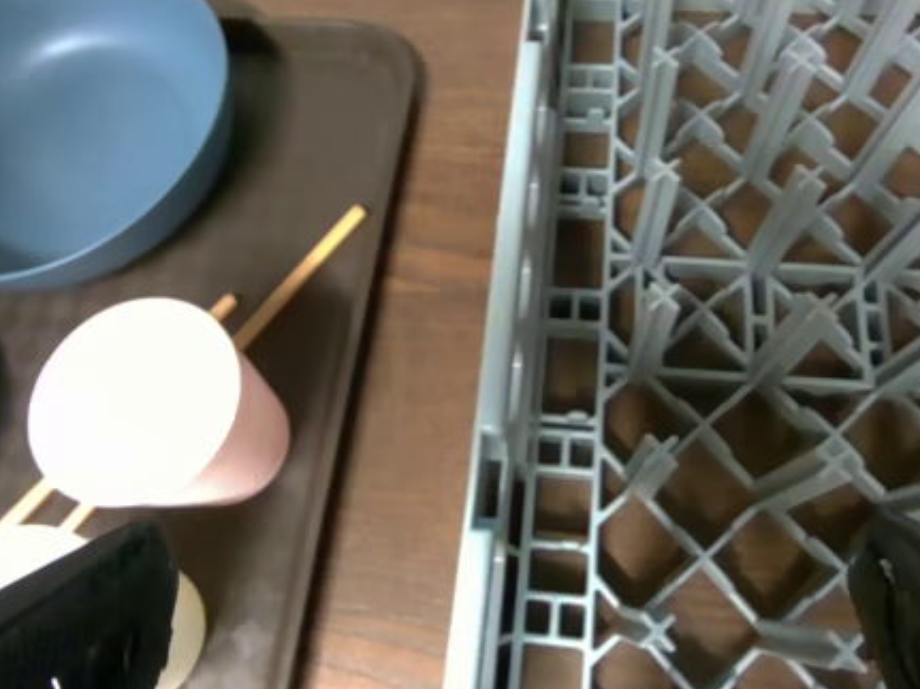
> lateral delta fingertips to the brown tray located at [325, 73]
[centimetres] Reply in plain English.
Measured left/right from the fingertips, the brown tray sits 11 cm to the left.
> Looking down the gripper's axis, how far ahead of the tips is the brown tray? [centimetres] Reply in plain English.
Moving straight along its axis, the tool tip reaches the level of the brown tray after 36 cm.
> In this picture, how far from the camera is the small light-blue bowl located at [30, 158]? [centimetres] Reply in plain English.
Along the camera's viewing axis, the small light-blue bowl located at [30, 158] is 39 cm out.
> Determine the left-right offset of the small light-blue bowl located at [30, 158] from the fingertips. [centimetres] Reply in plain English.
Measured left/right from the fingertips, the small light-blue bowl located at [30, 158] sits 27 cm to the left.
